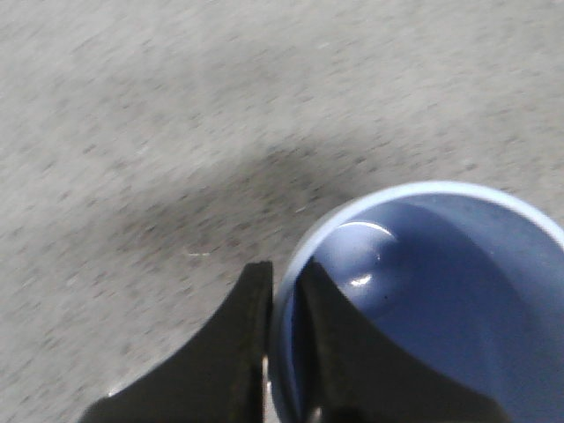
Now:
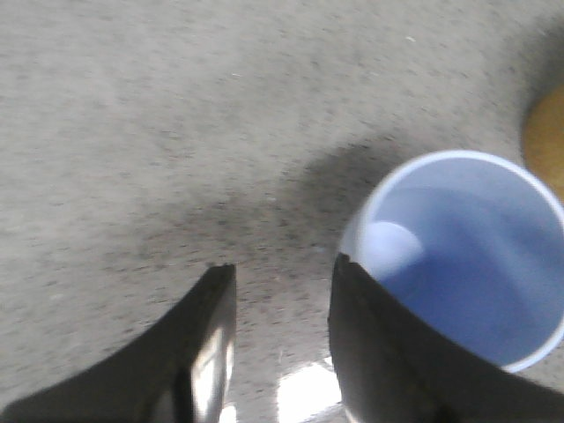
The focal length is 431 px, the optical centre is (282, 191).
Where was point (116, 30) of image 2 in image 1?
out of view
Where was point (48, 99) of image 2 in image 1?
out of view
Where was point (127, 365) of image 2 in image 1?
on the gripper
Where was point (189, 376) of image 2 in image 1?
on the gripper
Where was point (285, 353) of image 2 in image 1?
hidden
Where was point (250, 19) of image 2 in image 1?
out of view
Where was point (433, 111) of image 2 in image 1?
out of view
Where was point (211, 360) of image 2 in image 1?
on the gripper
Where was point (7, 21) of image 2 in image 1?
out of view
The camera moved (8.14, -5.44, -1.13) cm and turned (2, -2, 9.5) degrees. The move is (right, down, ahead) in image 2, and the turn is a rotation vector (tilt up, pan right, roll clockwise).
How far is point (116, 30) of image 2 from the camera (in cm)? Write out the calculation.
Same point in image 1: out of view, so can't triangulate
Depth ~ 26.9 cm
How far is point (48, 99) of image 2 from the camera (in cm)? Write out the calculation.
Same point in image 1: out of view, so can't triangulate
Depth ~ 25.9 cm
